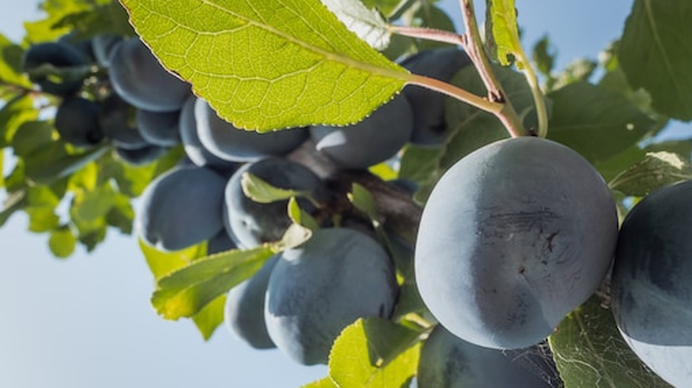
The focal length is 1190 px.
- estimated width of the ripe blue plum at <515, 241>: 0.04 m.
